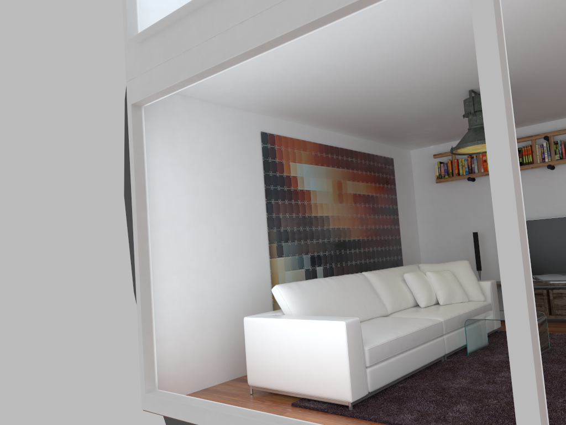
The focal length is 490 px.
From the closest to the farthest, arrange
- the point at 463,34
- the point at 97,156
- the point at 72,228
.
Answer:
the point at 463,34 < the point at 72,228 < the point at 97,156

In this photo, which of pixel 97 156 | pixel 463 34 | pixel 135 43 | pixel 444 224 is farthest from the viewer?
pixel 444 224

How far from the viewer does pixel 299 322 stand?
3.50m

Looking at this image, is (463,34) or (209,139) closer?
(463,34)

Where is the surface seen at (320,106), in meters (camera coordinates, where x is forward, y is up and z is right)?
(4.89, 1.06, 0.37)

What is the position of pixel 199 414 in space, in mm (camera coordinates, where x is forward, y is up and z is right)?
(3219, -1323, -550)

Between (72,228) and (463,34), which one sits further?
(72,228)

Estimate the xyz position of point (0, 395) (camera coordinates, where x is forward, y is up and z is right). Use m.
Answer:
(3.93, -1.47, -2.27)

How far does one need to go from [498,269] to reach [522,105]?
7.70 feet

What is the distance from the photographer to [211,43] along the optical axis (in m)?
3.19

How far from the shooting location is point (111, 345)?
4.98 meters

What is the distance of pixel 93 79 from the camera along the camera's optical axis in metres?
5.27

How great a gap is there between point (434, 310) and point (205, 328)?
87.4 inches

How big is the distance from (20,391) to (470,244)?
18.7 feet

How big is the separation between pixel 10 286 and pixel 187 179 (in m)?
1.86

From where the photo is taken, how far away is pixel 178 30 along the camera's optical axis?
3.43 meters

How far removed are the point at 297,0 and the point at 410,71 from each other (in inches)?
65.8

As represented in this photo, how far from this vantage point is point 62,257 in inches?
191

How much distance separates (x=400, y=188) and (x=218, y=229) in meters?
3.62

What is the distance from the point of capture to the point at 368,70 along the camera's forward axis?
3980mm

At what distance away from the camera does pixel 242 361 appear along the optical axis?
4460mm

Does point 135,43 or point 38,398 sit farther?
point 38,398

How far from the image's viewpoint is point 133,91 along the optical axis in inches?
149
